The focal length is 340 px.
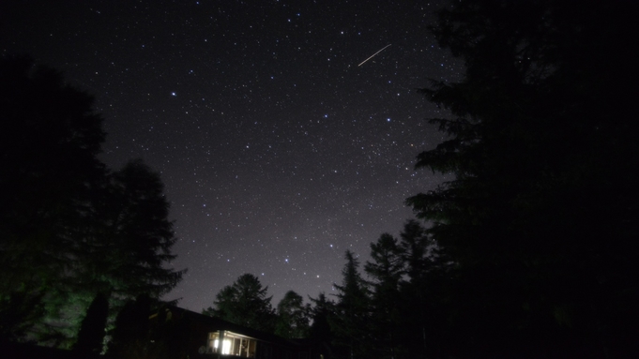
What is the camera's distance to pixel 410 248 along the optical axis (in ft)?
110

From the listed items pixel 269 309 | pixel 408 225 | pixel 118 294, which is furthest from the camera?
pixel 269 309

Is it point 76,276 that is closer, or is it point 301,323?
point 76,276

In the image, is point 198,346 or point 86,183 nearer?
point 86,183

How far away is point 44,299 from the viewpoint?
16344 millimetres

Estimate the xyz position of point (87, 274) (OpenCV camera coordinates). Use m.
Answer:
(-11.40, 4.66, 16.89)

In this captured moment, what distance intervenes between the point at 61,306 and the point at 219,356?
26.6ft

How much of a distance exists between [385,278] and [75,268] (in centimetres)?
2631

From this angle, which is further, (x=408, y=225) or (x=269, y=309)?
(x=269, y=309)

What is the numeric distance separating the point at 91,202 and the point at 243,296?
141ft

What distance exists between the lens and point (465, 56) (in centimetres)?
1229

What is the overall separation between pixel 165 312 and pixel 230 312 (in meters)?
46.8

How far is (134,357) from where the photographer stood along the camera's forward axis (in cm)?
1189

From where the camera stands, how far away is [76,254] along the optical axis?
16078mm

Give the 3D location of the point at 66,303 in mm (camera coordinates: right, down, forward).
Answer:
(-12441, 6082, 16859)

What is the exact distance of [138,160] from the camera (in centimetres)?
2459

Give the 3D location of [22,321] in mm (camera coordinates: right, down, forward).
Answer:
(-9608, 4622, 11125)

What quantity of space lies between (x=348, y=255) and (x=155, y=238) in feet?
102

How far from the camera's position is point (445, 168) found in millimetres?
10422

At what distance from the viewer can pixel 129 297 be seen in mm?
21422

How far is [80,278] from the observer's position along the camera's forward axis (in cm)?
1689

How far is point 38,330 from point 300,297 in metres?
53.1

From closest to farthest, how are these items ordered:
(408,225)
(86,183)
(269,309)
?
(86,183) < (408,225) < (269,309)
